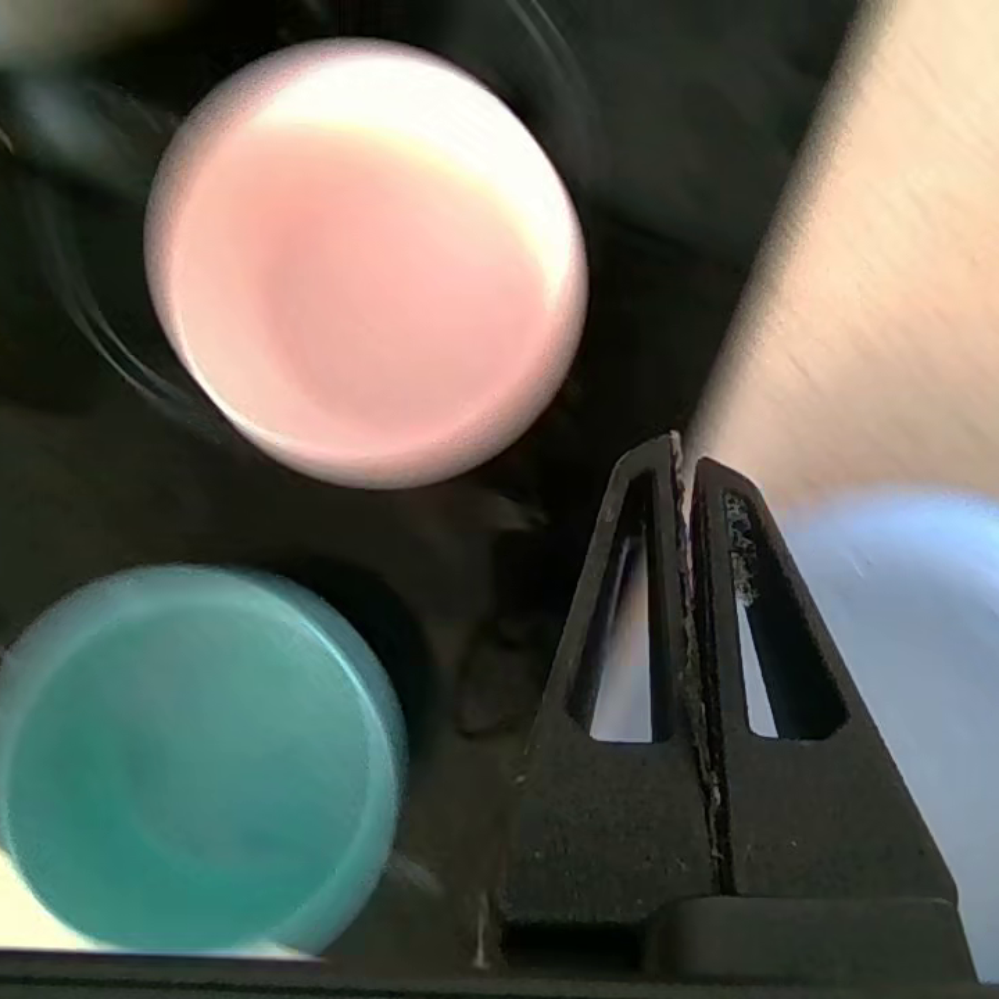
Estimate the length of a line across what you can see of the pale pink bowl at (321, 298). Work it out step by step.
True span ≈ 12.7 cm
Endpoints: (207, 390), (529, 133)
Span in the image = √((529 − 207)² + (390 − 133)²) = 412 px
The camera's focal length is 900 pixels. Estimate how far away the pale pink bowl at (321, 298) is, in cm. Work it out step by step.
Distance = focal length × true span / span in the image = 900 × 12.7 / 412 = 27.7 cm
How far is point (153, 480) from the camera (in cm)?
30.7
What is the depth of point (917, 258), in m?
0.325
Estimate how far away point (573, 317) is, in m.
0.317
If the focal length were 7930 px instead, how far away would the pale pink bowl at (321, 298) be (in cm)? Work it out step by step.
Distance = focal length × true span / span in the image = 7930 × 12.7 / 412 = 244.4 cm
